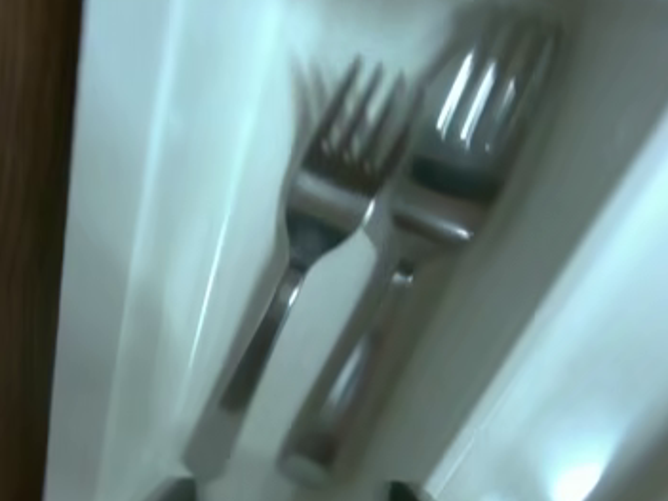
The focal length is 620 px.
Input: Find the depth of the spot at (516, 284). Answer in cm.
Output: 16.0
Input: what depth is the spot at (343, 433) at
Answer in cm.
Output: 23.6
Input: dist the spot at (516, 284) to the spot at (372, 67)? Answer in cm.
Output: 7.0
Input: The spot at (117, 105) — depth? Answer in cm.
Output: 14.0
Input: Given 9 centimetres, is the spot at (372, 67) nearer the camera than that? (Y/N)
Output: N
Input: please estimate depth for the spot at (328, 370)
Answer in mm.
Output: 223
